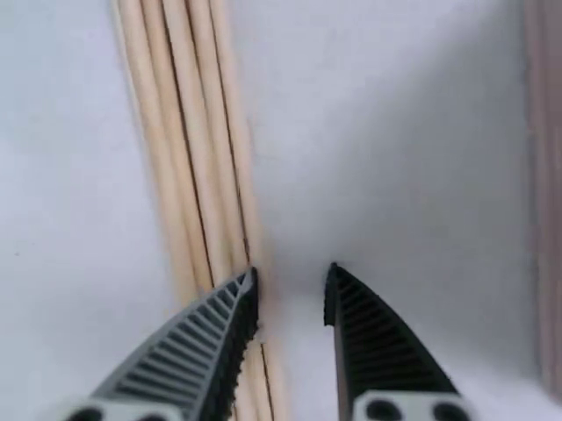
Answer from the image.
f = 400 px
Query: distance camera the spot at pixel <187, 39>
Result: ~112 mm
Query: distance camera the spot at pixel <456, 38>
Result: ~108 mm
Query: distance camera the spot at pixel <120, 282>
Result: ~135 mm
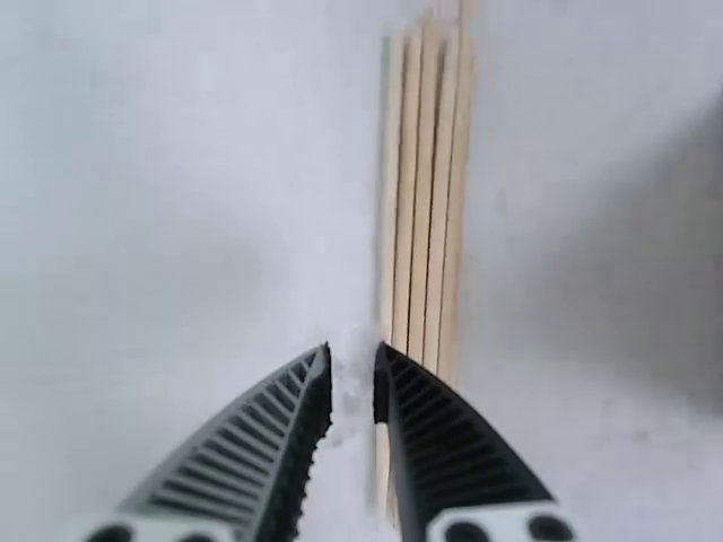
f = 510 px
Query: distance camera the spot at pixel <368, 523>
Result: ~204 mm
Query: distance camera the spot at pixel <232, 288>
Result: ~190 mm
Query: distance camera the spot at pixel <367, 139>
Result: ~177 mm
